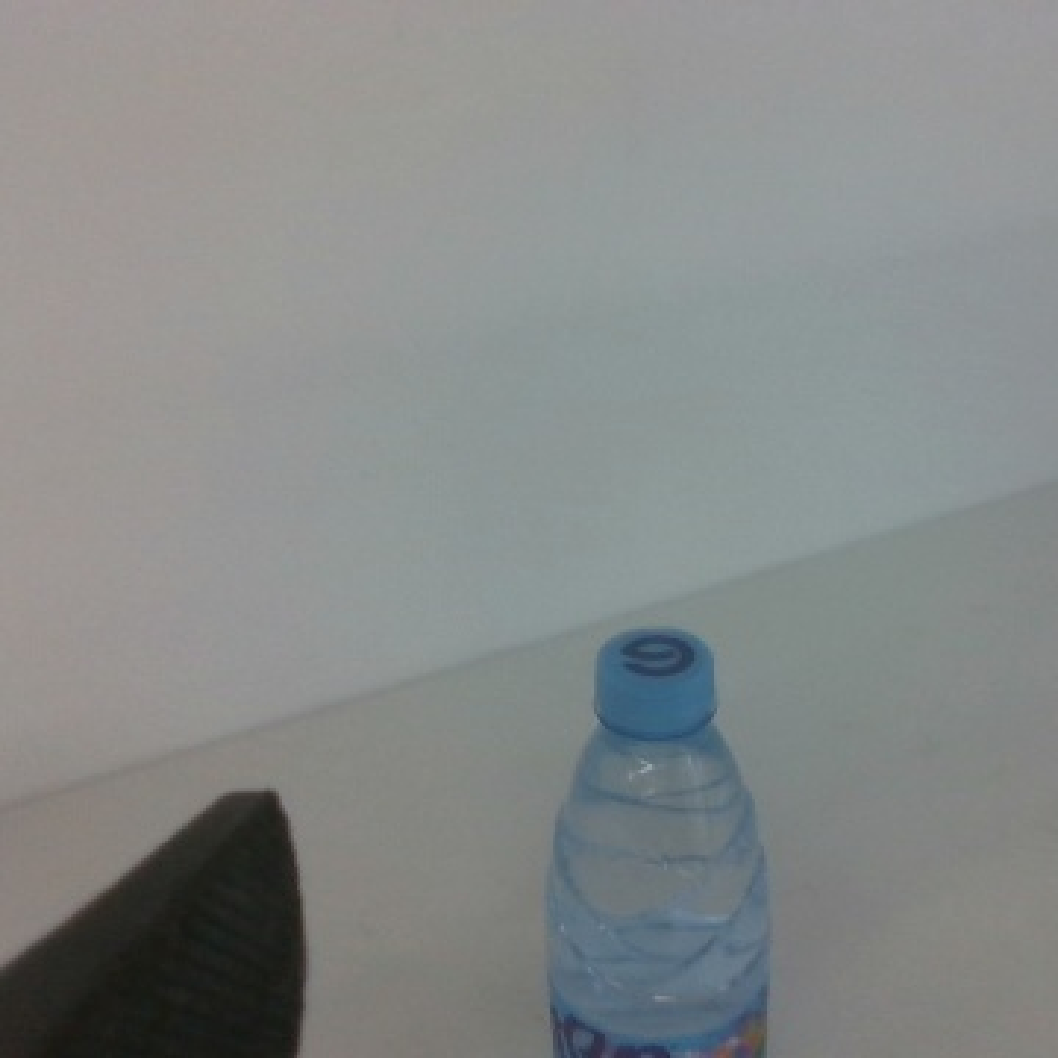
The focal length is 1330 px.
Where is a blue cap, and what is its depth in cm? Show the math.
Location: (653, 674)
Opposite edges: (598, 684), (712, 684)
Size in pixels = 712 - 598 = 114 px
True size ~ 2.9 cm
Depth = focal length * true size / size in pixels = 1330 * 2.9 / 114 = 33.8 cm
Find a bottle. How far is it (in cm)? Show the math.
Location: (653, 868)
Opposite edges: (553, 843), (759, 843)
Size in pixels = 759 - 553 = 206 px
True size ~ 5.8 cm
Depth = focal length * true size / size in pixels = 1330 * 5.8 / 206 = 37.4 cm
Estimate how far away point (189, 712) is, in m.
0.60
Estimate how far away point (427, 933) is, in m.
0.50
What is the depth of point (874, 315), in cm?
69.9
